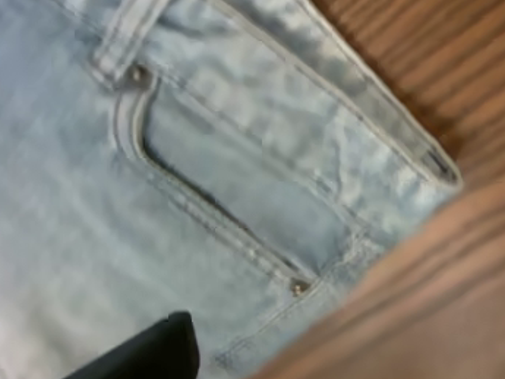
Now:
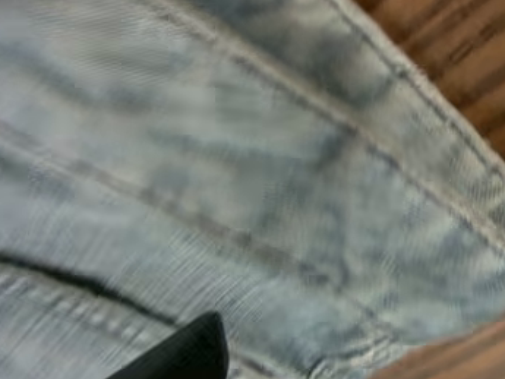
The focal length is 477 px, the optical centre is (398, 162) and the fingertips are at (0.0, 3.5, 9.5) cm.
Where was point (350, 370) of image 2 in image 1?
[344, 268]
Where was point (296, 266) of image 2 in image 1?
[315, 181]
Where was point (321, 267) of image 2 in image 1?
[328, 181]
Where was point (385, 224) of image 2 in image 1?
[359, 152]
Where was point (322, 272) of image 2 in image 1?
[328, 185]
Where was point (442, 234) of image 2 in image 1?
[385, 157]
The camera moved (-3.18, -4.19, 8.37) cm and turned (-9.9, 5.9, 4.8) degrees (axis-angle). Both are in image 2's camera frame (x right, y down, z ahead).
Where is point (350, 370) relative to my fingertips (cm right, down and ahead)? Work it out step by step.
Match in image 1: (344, 268)
Lens distortion: small
Without the rotation = (344, 268) rotated by (9.9, -5.9, -4.8) degrees = (301, 191)
Parallax in y = 191 - 370 = -179 px
Pixels from centre = 191 - 162 = 29 px
Depth = (focal length * move down - pixels from centre * move ahead) / parallax = (477 * (-4.19) - 29 * 8.37) / (-179) = (-1998.63 - 242.73) / (-179) = -2241.36 / (-179) = 12.5 cm
Right of the camera = (x - centre x) * depth / focal length = (350 - 398) * 12.5 / 477 = -1.3 cm
Down from the camera = (y - centre y) * depth / focal length = (370 - 162) * 12.5 / 477 = 5.5 cm
From the fingertips = (right, down, depth) - fingertips = (-1.3, 5.5, 12.5) - (0.0, 3.5, 9.5) = (-1.3, 2.0, 3.0) cm
Between the fingers? no
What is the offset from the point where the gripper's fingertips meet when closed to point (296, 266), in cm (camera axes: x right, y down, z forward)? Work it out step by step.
Match in image 1: (315, 181)
Lens distortion: small
Without the rotation = (315, 181) rotated by (9.9, -5.9, -4.8) degrees = (261, 107)
Parallax in y = 107 - 266 = -159 px
Pixels from centre = 107 - 162 = -55 px
Depth = (focal length * move down - pixels from centre * move ahead) / parallax = (477 * (-4.19) - (-55) * 8.37) / (-159) = (-1998.63 - (-460.35)) / (-159) = -1538.28 / (-159) = 9.7 cm
Right of the camera = (x - centre x) * depth / focal length = (296 - 398) * 9.7 / 477 = -2.1 cm
Down from the camera = (y - centre y) * depth / focal length = (266 - 162) * 9.7 / 477 = 2.1 cm
From the fingertips = (right, down, depth) - fingertips = (-2.1, 2.1, 9.7) - (0.0, 3.5, 9.5) = (-2.1, -1.4, 0.2) cm
Between the fingers? maybe
